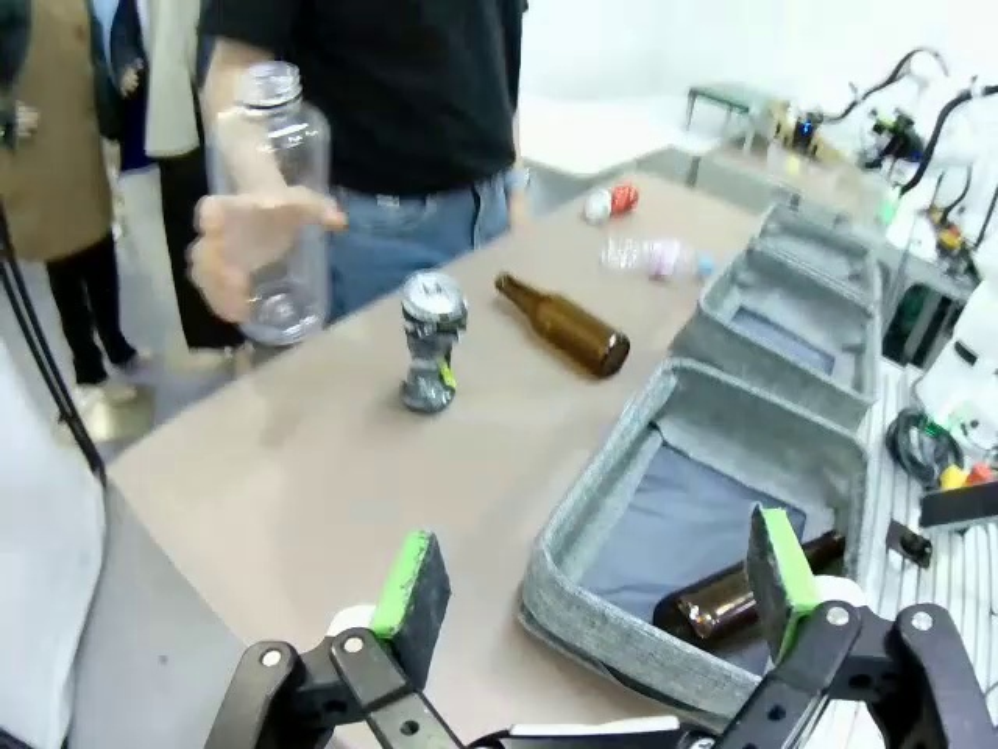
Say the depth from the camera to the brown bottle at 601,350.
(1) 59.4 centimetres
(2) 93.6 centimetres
(1)
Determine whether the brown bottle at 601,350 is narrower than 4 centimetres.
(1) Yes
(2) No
(2)
